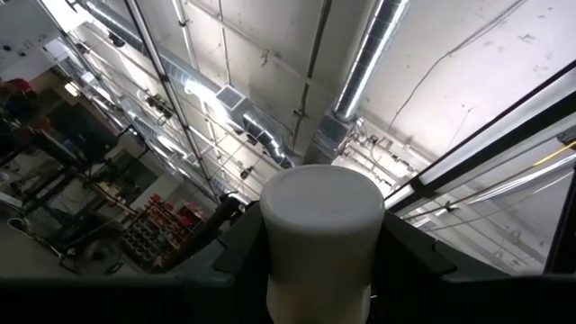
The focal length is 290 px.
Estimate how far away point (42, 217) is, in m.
3.672
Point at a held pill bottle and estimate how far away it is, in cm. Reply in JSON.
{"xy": [320, 238], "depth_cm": 8.2}
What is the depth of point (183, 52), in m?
4.079
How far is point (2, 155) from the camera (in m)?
3.404
